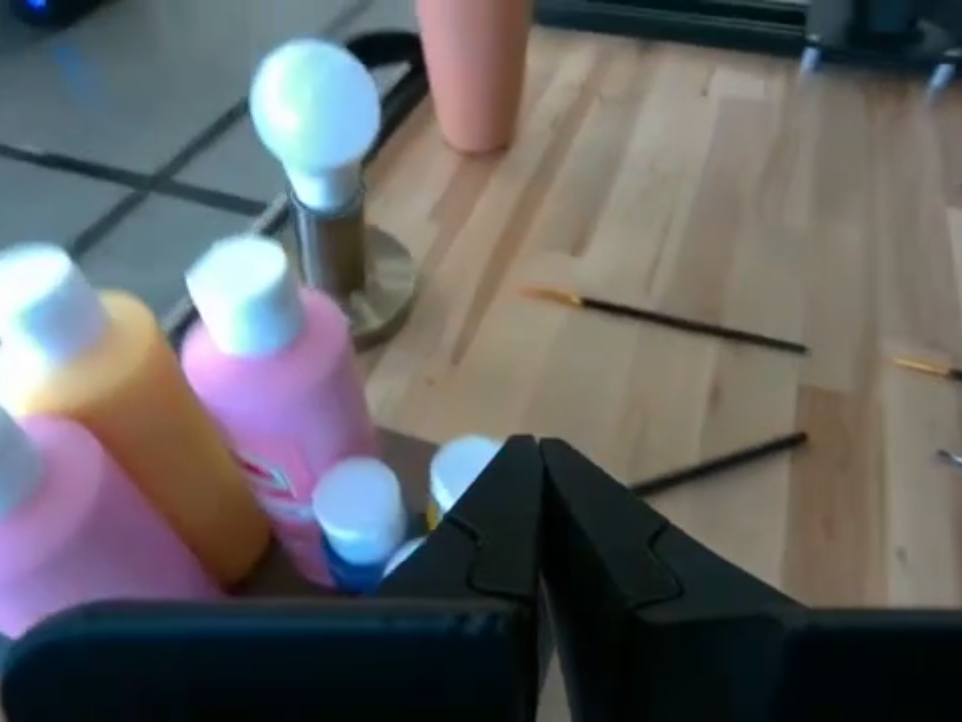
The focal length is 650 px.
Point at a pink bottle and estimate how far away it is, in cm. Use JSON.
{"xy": [267, 349], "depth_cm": 18.4}
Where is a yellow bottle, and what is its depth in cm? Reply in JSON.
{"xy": [81, 364], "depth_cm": 18.5}
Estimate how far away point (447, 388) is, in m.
0.357
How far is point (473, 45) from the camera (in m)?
0.431
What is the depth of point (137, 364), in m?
0.193
